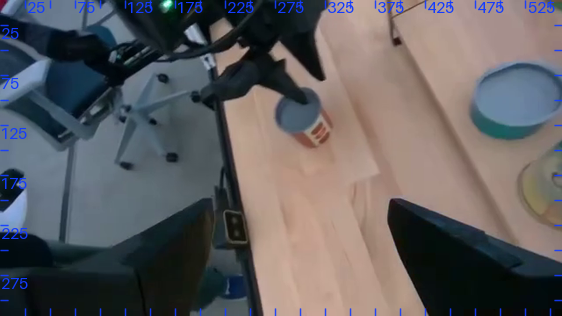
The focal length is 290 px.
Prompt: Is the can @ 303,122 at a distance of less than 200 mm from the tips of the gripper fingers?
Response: no

